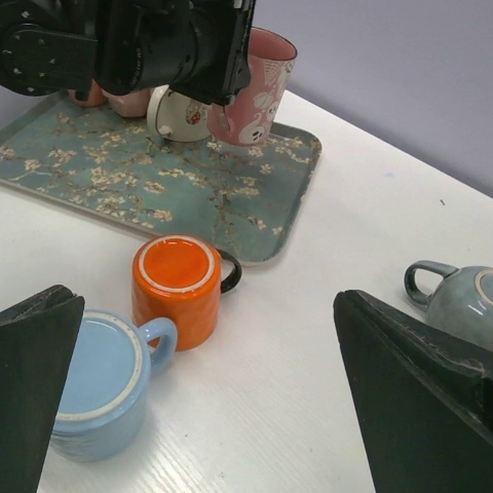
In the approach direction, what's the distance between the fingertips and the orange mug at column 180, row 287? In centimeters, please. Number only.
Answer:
13.9
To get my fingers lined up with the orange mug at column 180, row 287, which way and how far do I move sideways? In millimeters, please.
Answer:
left: 28
